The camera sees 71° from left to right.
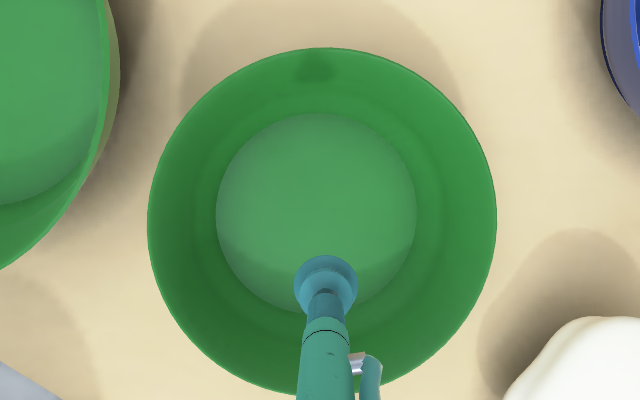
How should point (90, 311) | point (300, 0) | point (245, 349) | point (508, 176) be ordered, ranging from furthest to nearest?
1. point (90, 311)
2. point (508, 176)
3. point (300, 0)
4. point (245, 349)

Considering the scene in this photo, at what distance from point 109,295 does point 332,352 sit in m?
0.366

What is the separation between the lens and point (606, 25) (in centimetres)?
35.1

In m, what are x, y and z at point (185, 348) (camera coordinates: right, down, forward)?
(-0.135, 0.150, 0.451)

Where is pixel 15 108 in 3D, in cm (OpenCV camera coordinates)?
(-27.4, -8.2, 40.3)

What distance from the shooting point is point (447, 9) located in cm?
38.9

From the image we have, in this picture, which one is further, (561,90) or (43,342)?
(43,342)

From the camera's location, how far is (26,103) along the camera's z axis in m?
0.402

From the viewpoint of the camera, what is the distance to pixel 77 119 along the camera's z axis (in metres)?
0.404

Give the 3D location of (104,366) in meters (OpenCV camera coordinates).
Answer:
(-0.219, 0.170, 0.456)

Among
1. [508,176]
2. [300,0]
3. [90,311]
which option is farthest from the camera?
[90,311]

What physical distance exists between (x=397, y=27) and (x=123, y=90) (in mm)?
252

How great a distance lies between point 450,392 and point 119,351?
0.338m

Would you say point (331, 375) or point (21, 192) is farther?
point (21, 192)

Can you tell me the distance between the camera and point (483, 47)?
1.294 feet

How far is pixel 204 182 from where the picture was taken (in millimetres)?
373

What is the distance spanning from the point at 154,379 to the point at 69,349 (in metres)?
0.090

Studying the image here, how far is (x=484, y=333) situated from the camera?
0.443 m

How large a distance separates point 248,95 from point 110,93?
0.096 m

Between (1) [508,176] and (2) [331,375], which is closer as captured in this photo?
(2) [331,375]

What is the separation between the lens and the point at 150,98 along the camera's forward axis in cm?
40.7

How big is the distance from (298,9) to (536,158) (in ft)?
0.831

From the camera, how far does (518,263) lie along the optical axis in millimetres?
430
